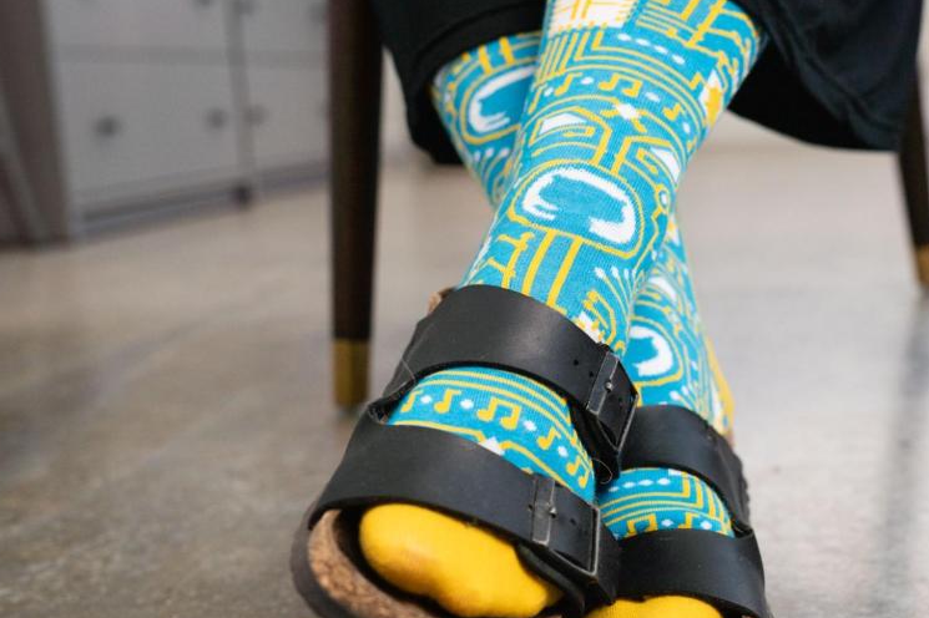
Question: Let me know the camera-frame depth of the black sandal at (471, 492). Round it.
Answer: It's 63cm away.

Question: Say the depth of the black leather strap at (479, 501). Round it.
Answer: 63cm.

